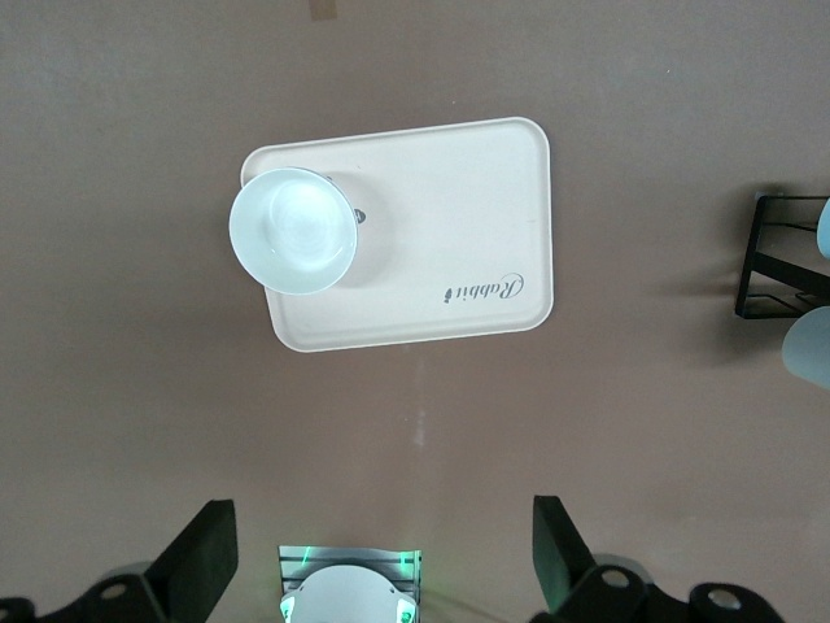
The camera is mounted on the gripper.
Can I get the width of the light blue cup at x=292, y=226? It's about 11.8 cm across.
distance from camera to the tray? It's roughly 53.6 cm from the lens.
